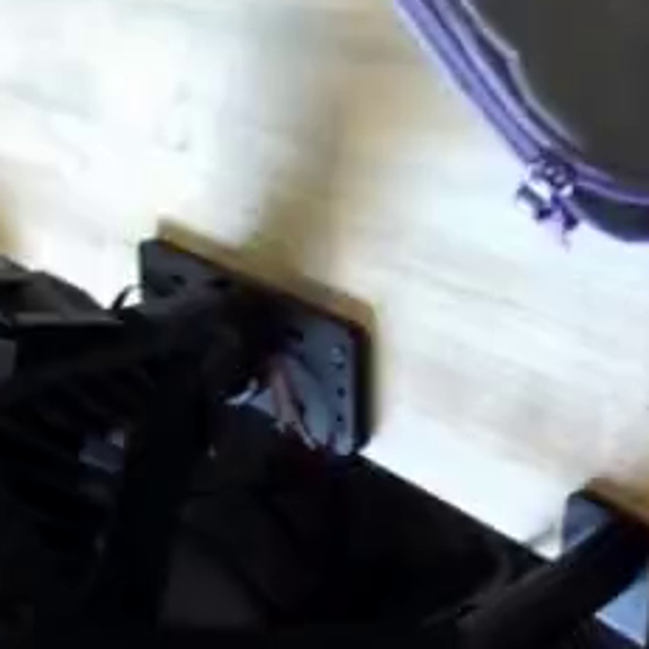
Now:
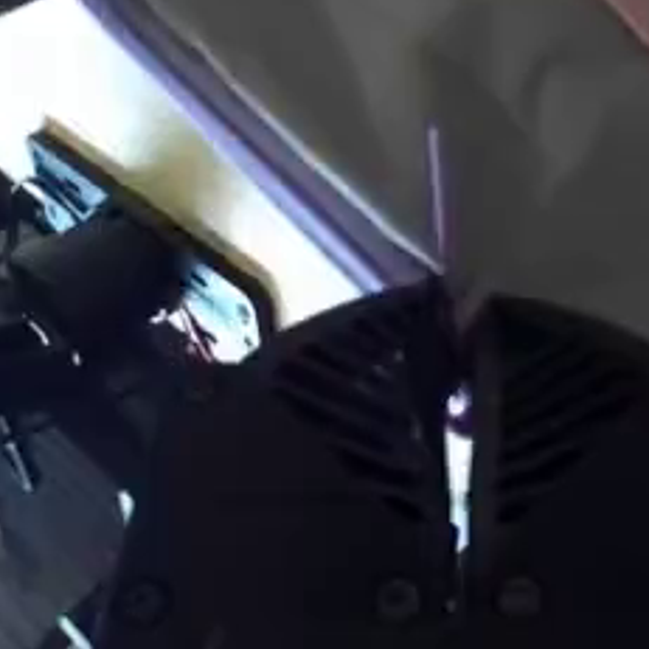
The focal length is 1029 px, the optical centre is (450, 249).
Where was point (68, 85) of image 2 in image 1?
[193, 173]
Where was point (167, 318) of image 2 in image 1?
[251, 400]
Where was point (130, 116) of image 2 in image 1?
[250, 182]
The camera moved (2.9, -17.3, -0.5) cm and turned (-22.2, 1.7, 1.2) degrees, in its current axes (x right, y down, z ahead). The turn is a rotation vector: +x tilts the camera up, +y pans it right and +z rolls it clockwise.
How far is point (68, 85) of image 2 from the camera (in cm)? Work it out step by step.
In image 1: (193, 173)
Lens distortion: small
Without the rotation = (193, 173) rotated by (22.2, -1.7, -1.2) degrees = (123, -258)
Parallax in y = -258 - 85 = -343 px
Pixels from centre = -258 - 249 = -507 px
Depth = (focal length * move down - pixels from centre * move ahead) / parallax = (1029 * (-17.3) - (-507) * (-0.5)) / (-343) = (-17801.7 - 253.5) / (-343) = -18055.2 / (-343) = 52.6 cm
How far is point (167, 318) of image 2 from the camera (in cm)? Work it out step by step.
In image 1: (251, 400)
Lens distortion: small
Without the rotation = (251, 400) rotated by (22.2, -1.7, -1.2) degrees = (214, 0)
Parallax in y = 0 - 318 = -318 px
Pixels from centre = 0 - 249 = -249 px
Depth = (focal length * move down - pixels from centre * move ahead) / parallax = (1029 * (-17.3) - (-249) * (-0.5)) / (-318) = (-17801.7 - 124.5) / (-318) = -17926.2 / (-318) = 56.4 cm
